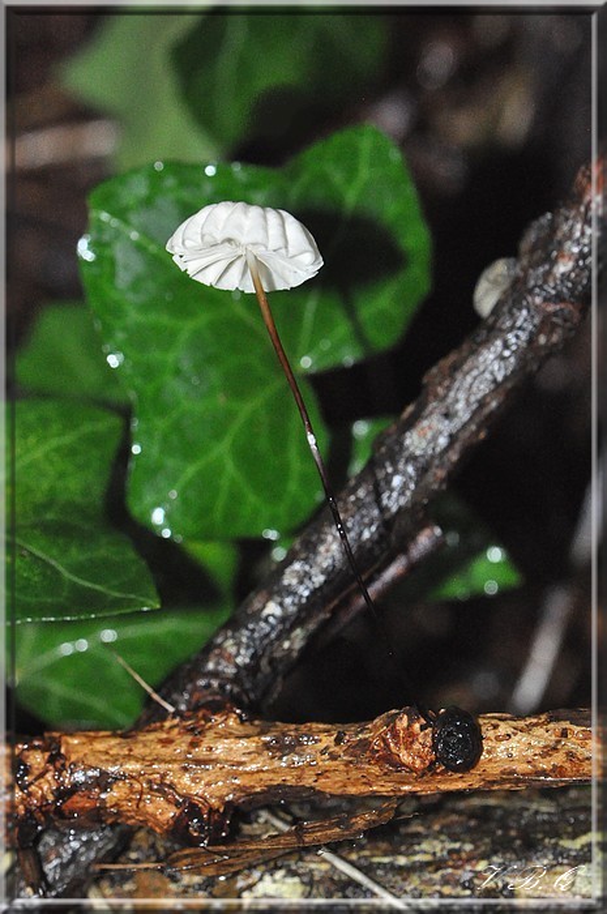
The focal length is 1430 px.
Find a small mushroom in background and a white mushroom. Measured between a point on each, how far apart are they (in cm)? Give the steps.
Small mushroom in background: pixel (492, 285), depth ≈ 16.9 cm
White mushroom: pixel (257, 268), depth ≈ 15.2 cm
Offset across the image ≈ 2.7 cm
Depth offset = 16.9 − 15.2 = 1.7 cm
Straight-line distance = √(offset across the image² + depth offset²) = √(2.7² + 1.7²) = 3.2 cm
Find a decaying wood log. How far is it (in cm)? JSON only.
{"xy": [276, 767], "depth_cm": 15.0}
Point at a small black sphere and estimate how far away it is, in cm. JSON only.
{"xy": [456, 739], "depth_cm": 14.5}
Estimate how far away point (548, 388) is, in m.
0.199
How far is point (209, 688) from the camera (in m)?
0.161
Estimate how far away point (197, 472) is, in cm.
17.4
